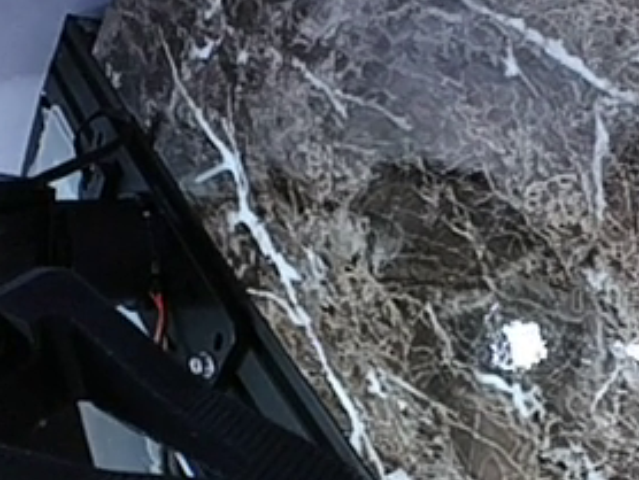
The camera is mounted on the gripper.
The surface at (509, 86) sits 27 cm from the camera.
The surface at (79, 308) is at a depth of 13 cm.
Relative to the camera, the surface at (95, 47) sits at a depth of 53 cm.
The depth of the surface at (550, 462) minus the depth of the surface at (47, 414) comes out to 13 cm.
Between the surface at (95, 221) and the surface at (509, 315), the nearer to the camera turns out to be the surface at (509, 315).
